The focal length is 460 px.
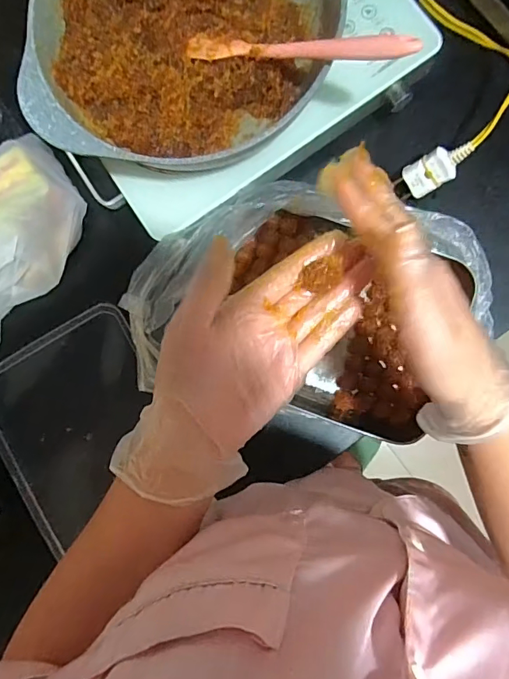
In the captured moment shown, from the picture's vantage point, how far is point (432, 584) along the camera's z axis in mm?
213

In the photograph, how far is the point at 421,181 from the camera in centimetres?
48.7

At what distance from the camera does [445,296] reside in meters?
0.242

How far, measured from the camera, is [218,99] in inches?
17.94

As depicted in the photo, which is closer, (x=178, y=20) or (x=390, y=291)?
(x=390, y=291)

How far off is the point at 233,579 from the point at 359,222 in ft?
0.654

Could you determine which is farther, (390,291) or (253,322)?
(253,322)

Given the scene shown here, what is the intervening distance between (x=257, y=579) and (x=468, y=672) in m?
0.091

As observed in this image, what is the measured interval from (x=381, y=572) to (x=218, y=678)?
0.088 metres

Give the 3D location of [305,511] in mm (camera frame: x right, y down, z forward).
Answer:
(31, 104, 282)

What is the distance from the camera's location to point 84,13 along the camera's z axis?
44.0 cm

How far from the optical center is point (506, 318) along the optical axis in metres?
0.487

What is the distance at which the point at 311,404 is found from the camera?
19.66 inches

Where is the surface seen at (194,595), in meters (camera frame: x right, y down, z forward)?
(-0.027, 0.115, 0.208)

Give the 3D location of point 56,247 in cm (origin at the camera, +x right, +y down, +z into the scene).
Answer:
(-22.0, -10.3, 51.8)

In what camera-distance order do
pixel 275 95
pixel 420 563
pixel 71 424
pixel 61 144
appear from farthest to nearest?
pixel 71 424, pixel 275 95, pixel 61 144, pixel 420 563

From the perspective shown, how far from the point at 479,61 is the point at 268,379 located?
46.6cm

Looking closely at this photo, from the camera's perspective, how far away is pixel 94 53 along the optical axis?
0.441 metres

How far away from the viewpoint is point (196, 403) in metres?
0.270

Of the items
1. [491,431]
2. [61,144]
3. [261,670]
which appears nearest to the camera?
[261,670]

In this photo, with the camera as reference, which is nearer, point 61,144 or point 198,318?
point 198,318

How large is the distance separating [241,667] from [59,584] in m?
0.179

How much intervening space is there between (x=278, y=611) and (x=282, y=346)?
0.146 metres
